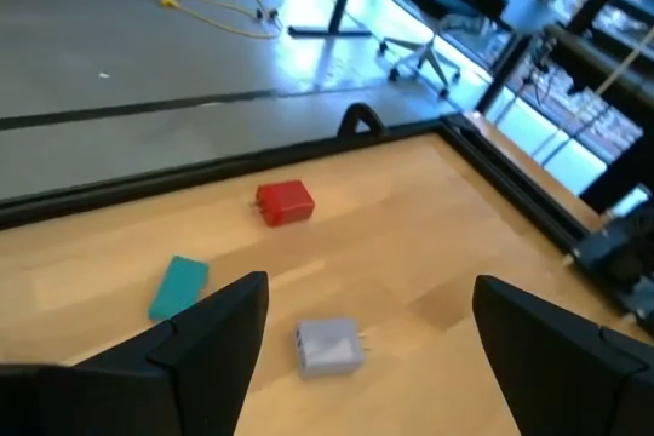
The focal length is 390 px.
To hold on to the teal block near (185, 279) for as long as possible while panning, which way should the camera go, right or left? Return JSON. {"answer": "left"}
Suppose the picture is drawn on a screen starting at its top row. Which shows up first, the teal block near (185, 279) or the red block near (285, 201)? Return JSON. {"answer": "the red block"}
Which sideways nudge to the teal block near (185, 279) is the risky one with the red block near (285, 201) nearby, left or right from the camera's view? Return JSON. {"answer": "right"}
